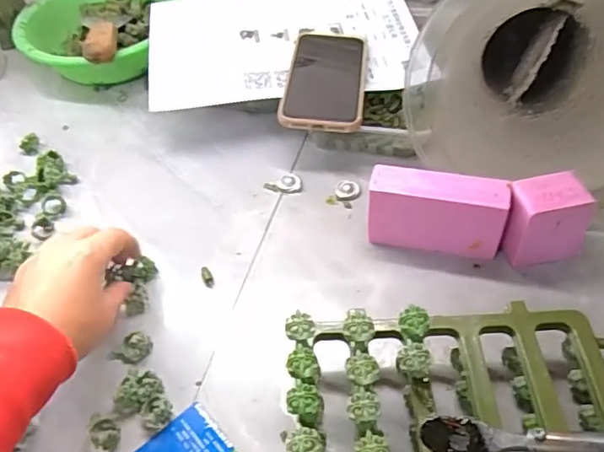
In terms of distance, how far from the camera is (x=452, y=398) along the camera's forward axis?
39.2 centimetres

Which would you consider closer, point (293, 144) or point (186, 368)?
point (186, 368)

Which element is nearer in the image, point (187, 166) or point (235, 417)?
point (235, 417)

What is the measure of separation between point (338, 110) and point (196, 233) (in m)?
0.179

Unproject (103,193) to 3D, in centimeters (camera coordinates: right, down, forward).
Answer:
(-20.0, -3.3, 55.2)

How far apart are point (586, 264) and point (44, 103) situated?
61.6 cm

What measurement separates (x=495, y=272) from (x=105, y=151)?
0.417 meters

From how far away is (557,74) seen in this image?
1.919ft

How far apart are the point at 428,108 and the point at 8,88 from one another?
0.520 m

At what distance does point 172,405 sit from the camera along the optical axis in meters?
0.401

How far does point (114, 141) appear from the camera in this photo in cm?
60.6

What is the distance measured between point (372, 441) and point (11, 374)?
0.661 ft

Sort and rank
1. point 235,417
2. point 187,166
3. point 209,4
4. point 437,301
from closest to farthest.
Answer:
point 235,417, point 437,301, point 187,166, point 209,4

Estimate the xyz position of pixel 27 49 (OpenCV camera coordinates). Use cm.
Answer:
(-31.1, -20.0, 62.3)

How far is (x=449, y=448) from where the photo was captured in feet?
0.985

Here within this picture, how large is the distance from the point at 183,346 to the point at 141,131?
281 mm

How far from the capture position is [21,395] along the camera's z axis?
11.77 inches

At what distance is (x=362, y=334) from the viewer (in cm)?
35.6

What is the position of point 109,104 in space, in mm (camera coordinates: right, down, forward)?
(-229, -145, 652)

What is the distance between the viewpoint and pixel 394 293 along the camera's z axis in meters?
0.458

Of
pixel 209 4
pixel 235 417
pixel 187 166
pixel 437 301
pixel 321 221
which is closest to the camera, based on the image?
pixel 235 417

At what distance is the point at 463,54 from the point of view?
21.11 inches

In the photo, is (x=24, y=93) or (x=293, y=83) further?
(x=24, y=93)
